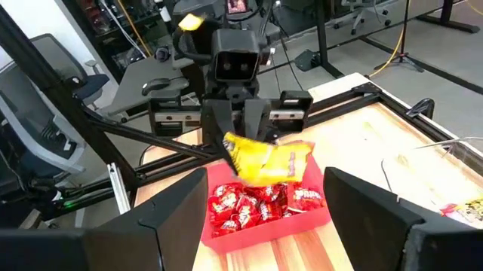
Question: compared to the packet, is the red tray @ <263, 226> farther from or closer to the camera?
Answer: farther

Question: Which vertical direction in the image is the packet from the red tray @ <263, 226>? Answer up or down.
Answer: up

